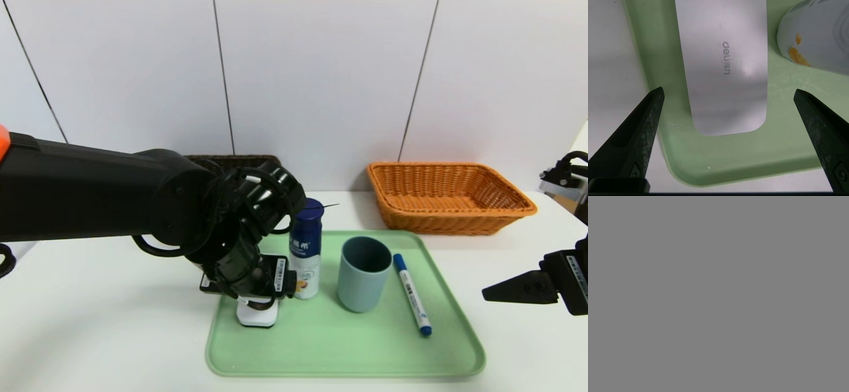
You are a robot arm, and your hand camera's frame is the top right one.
1. From this vantage point, how far off is pixel <837, 11>?
0.080 m
2. From this vantage point, how far off is the flat white case located at <726, 82>?
0.131 m
3. From this vantage point, how far off is pixel <595, 31>?
0.142 m
4. From this vantage point, how far off is pixel <837, 90>?
0.174 m
